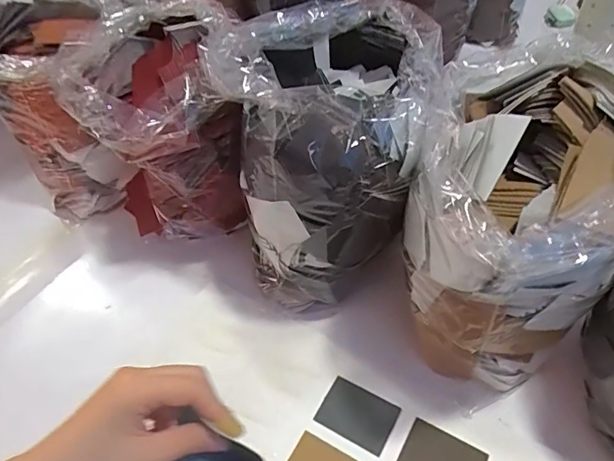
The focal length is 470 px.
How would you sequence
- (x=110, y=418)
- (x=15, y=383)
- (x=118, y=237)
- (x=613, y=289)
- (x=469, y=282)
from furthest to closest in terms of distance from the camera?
(x=118, y=237) → (x=15, y=383) → (x=613, y=289) → (x=469, y=282) → (x=110, y=418)

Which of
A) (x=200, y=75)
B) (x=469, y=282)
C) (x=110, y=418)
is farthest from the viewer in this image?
(x=200, y=75)

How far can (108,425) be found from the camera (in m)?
0.281

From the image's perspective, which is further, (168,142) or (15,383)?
(15,383)

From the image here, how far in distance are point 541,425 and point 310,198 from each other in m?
0.287

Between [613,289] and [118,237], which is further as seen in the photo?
[118,237]

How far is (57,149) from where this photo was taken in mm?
584

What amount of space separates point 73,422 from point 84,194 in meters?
0.406

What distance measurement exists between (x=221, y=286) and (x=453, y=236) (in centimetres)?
31.0

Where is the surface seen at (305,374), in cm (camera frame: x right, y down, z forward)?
(-0.2, 14.2, 45.5)

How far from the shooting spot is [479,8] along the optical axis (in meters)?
0.796

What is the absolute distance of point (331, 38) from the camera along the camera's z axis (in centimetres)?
46.6

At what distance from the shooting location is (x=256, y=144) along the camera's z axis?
1.346ft

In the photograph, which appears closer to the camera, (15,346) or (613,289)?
(613,289)

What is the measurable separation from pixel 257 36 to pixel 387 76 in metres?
0.136

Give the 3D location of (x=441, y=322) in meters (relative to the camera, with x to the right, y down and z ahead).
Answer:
(0.118, 0.081, 0.401)

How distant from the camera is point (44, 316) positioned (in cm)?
52.5

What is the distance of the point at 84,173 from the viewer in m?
0.605

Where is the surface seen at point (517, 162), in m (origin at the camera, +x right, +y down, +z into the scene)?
(0.168, -0.054, 0.365)

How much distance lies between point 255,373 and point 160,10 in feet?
1.302

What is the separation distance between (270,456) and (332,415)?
0.064 metres

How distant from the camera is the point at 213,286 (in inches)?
20.96

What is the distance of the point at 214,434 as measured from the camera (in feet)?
0.990
